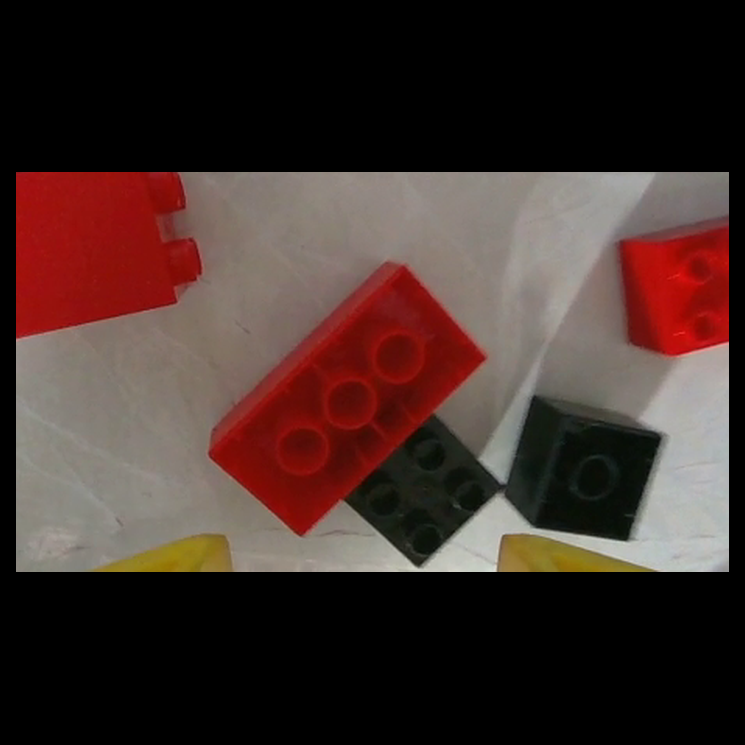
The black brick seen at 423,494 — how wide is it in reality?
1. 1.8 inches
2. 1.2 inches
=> 2.
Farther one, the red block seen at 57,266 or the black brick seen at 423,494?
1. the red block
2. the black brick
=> 2.
